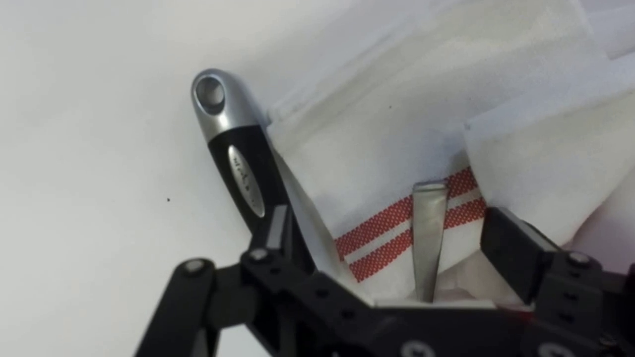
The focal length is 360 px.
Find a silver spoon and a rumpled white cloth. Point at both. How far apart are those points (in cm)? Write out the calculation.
Silver spoon: at (428, 238), depth ≈ 16.9 cm
Rumpled white cloth: at (367, 158), depth ≈ 17.1 cm
Difference in the image plane ≈ 4.6 cm
Depth difference = 17.1 - 16.9 = 0.2 cm
Total distance = √(difference in the image plane² + depth difference²) = √(4.6² + 0.2²) = 4.6 cm
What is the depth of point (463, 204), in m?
0.164
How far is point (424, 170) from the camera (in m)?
0.165
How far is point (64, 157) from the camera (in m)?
0.207
